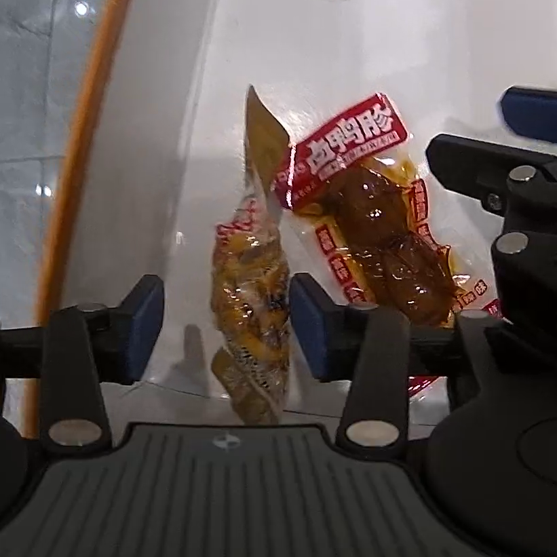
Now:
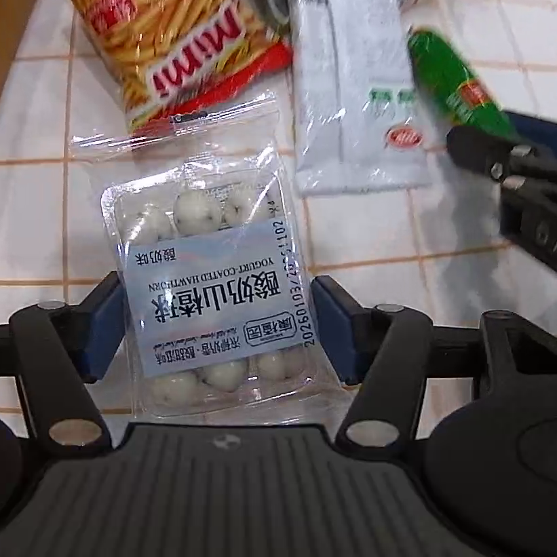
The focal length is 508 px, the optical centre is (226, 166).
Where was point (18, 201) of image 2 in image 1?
out of view
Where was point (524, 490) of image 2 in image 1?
on the gripper
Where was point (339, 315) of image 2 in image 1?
on the gripper
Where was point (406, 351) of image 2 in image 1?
on the gripper
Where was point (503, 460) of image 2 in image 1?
on the gripper
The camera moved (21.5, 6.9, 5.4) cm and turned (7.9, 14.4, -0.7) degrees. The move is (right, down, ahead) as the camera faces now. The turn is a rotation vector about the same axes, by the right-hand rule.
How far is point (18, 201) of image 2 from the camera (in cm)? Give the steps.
Same point in image 1: out of view, so can't triangulate
Estimated depth ≈ 19.0 cm
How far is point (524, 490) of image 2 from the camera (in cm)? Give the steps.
Same point in image 1: it moves with the camera, so can't triangulate
Estimated depth ≈ 4.4 cm
